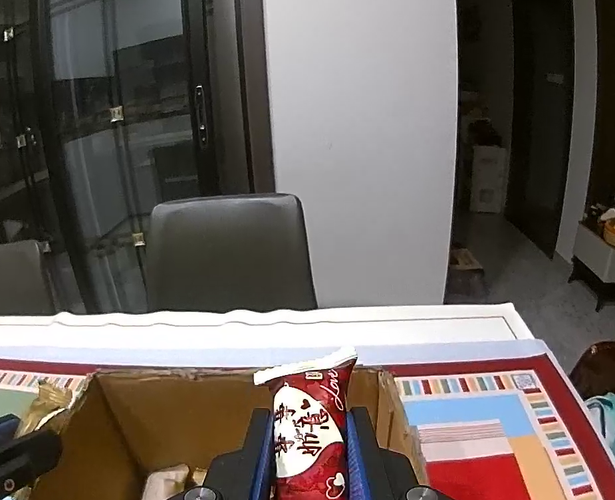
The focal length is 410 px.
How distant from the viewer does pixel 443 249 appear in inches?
55.10

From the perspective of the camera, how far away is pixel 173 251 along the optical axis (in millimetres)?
909

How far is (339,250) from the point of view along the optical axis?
141.7 cm

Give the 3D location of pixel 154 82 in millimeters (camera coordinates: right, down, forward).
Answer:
(-538, -614, 1315)

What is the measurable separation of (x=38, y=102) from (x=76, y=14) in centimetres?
38.8

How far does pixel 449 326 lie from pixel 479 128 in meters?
3.23

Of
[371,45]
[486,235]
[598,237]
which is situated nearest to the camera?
[371,45]

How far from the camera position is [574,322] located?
1765 millimetres

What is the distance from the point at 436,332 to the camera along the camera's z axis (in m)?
0.57

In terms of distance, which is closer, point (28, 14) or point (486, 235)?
point (28, 14)

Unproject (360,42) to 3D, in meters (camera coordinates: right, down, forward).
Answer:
(0.159, -0.645, 1.144)

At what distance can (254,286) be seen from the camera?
0.89 m

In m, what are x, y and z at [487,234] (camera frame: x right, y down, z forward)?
(1.355, -0.149, 2.911)

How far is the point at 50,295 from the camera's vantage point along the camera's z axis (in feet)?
2.53

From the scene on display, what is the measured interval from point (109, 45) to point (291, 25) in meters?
0.68

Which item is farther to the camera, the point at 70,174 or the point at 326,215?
the point at 70,174

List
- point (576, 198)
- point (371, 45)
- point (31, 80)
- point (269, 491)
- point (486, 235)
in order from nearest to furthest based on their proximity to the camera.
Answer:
point (269, 491), point (371, 45), point (31, 80), point (576, 198), point (486, 235)

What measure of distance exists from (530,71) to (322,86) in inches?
93.99

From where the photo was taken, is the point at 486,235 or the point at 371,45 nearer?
the point at 371,45

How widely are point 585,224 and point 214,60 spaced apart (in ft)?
6.88

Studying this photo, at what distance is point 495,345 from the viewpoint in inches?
20.84

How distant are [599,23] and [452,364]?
2.31m

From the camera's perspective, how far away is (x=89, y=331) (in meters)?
0.62
